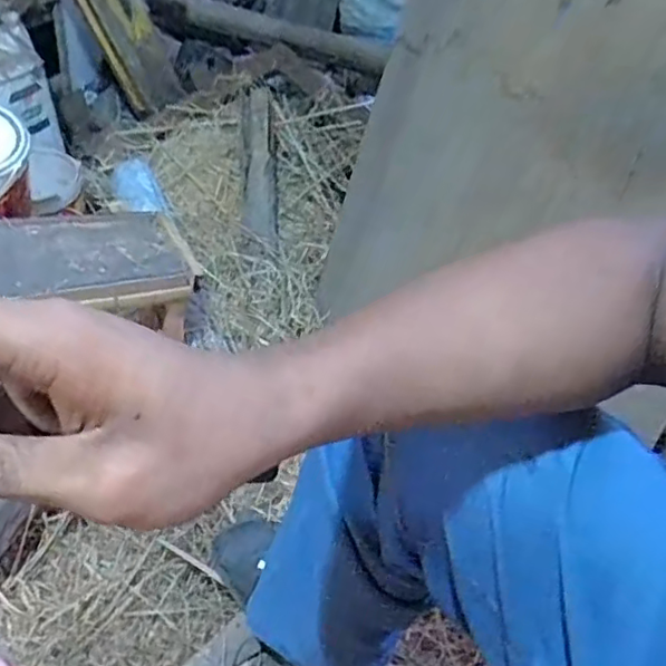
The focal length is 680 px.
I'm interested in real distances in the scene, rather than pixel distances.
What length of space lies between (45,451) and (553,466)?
274 millimetres

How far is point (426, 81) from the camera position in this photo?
94.8cm

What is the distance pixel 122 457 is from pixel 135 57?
1367 millimetres

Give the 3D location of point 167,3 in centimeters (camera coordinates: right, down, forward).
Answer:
(-42.4, -82.3, 175.9)

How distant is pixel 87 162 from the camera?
1325 mm

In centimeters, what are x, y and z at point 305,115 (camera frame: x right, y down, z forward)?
(-6.4, -43.3, 142.9)

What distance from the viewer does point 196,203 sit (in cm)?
122.0

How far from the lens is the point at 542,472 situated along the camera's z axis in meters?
0.376

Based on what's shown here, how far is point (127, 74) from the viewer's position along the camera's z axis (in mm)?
1395

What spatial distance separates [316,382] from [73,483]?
0.320 ft

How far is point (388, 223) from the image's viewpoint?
1.172 meters

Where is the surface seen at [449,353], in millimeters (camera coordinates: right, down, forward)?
(47, 9, 297)

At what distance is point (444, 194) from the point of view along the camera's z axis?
111.0cm

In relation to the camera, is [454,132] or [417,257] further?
[417,257]

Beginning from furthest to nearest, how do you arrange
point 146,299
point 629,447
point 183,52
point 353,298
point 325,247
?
point 183,52, point 353,298, point 325,247, point 146,299, point 629,447

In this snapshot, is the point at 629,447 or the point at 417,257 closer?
the point at 629,447

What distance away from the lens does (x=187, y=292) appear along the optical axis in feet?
2.868

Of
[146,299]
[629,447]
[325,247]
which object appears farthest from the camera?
[325,247]

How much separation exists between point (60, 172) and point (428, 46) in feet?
2.292

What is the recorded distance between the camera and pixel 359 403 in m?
0.273

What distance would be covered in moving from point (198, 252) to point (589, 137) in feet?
1.898

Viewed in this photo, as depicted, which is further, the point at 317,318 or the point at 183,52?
the point at 183,52

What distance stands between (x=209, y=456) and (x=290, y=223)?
1063 mm
